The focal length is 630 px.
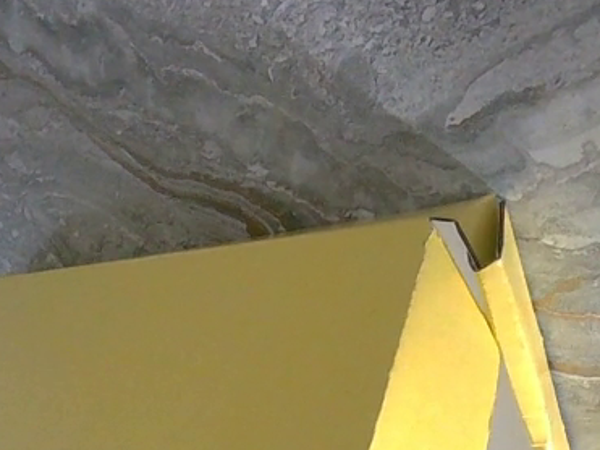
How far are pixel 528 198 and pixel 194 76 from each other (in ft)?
0.301

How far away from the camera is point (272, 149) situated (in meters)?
0.173

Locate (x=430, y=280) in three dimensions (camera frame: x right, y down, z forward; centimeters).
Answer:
(2.5, 1.1, 11.9)

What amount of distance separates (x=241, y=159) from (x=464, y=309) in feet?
0.262

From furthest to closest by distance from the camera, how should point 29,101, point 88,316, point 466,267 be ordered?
point 29,101
point 88,316
point 466,267

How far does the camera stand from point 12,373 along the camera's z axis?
0.530ft

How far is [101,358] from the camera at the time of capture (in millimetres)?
144

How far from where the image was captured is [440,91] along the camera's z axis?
14.4 centimetres

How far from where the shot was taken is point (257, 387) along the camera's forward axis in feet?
0.370

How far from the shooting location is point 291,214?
7.09 inches

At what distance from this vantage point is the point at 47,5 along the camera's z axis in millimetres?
187

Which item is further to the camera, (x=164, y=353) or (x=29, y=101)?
(x=29, y=101)

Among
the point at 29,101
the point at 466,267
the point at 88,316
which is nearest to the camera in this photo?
the point at 466,267

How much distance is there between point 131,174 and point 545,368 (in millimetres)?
135

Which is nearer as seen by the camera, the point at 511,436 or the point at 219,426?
the point at 219,426

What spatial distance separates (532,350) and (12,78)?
0.179 meters

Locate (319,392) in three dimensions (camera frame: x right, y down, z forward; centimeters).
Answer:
(0.3, 2.9, 10.6)

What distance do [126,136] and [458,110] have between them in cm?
10.3

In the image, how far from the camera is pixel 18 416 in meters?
0.145

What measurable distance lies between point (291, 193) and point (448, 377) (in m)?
0.076

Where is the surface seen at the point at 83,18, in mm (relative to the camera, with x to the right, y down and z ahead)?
(-61, -58, 183)

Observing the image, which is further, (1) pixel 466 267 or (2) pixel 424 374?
(1) pixel 466 267

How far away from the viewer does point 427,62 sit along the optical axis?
14.2 centimetres
